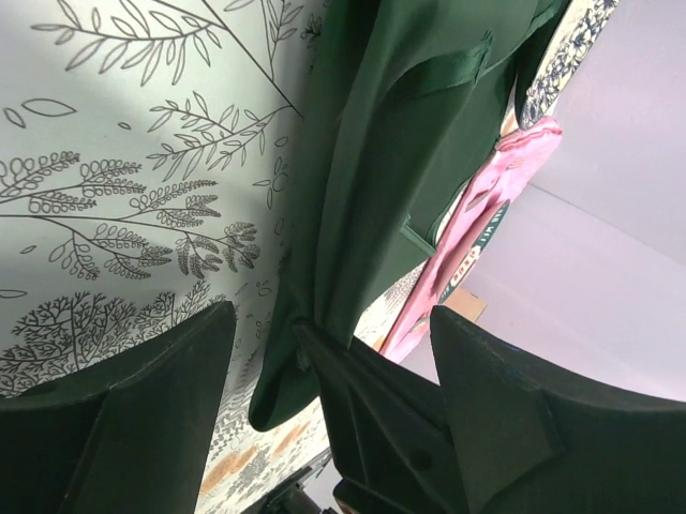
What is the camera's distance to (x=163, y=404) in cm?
8.9

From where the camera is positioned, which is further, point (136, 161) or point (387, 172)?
point (387, 172)

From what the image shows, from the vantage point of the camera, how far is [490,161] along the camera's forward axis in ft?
1.421

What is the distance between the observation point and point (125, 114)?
0.093 meters

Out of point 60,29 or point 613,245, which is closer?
point 60,29

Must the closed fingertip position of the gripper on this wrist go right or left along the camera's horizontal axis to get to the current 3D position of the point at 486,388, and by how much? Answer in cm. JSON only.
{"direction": "right", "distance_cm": 3.5}

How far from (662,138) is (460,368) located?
660 mm

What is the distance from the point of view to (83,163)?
0.091 metres

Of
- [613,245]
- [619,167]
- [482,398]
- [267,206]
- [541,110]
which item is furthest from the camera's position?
[613,245]

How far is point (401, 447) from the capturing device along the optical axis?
0.160 m

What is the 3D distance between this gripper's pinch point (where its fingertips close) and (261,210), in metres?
0.046

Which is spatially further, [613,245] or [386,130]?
[613,245]

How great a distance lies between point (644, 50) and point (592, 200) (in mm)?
411

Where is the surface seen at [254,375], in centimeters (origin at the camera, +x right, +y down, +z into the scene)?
(-4.8, 6.9, 25.4)

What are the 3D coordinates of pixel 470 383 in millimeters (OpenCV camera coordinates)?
(34, 31, 104)

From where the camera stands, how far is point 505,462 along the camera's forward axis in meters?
0.084

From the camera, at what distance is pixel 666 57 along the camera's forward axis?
474 mm

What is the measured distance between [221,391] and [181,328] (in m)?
0.032

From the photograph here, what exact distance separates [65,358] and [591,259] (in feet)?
3.249

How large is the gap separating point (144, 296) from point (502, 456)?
11.0 centimetres

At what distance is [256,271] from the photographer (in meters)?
0.183

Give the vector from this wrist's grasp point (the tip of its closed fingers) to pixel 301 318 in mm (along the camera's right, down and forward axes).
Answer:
(-14, 9, 48)

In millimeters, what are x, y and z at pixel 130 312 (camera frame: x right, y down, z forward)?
(-64, 16, 132)

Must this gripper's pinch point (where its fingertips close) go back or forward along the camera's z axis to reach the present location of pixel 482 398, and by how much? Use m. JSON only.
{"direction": "back", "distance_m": 0.054}

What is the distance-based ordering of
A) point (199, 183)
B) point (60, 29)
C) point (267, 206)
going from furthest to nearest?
point (267, 206) → point (199, 183) → point (60, 29)

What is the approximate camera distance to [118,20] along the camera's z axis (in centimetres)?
8.1

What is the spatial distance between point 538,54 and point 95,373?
0.307 m
